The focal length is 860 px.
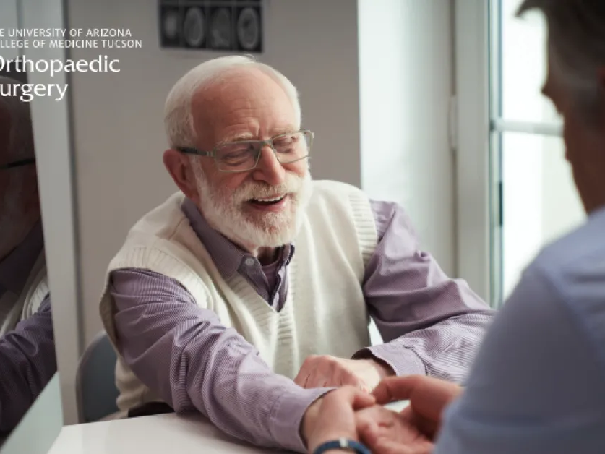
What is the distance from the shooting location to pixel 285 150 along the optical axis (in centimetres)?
177

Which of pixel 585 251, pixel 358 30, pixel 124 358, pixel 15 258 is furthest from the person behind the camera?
pixel 358 30

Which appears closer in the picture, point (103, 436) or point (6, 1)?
point (103, 436)

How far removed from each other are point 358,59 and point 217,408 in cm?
151

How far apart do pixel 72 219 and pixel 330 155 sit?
109cm

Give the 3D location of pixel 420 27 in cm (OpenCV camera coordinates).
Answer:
(36, -61, 266)

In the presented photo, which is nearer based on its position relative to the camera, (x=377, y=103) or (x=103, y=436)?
(x=103, y=436)

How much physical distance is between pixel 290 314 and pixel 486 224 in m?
1.06

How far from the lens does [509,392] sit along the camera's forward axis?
0.62 metres

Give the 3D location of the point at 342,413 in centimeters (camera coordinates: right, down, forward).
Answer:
(5, 24, 113)

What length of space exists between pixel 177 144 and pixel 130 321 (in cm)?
46

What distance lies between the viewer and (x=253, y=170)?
176 centimetres

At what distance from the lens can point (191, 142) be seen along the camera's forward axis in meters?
1.81

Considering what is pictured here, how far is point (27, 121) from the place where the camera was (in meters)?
1.23

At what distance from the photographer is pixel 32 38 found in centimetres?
307

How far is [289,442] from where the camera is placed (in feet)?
3.90

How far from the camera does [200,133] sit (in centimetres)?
179

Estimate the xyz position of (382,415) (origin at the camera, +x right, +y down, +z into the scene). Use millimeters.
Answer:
(110, 257, 1180)

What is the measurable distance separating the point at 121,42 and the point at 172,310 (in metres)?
1.75

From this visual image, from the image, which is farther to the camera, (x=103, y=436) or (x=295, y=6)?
(x=295, y=6)

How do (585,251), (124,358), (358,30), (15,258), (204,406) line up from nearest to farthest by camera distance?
(585,251)
(15,258)
(204,406)
(124,358)
(358,30)

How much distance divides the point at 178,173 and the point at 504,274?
1206 mm

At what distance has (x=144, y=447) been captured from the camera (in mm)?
1236
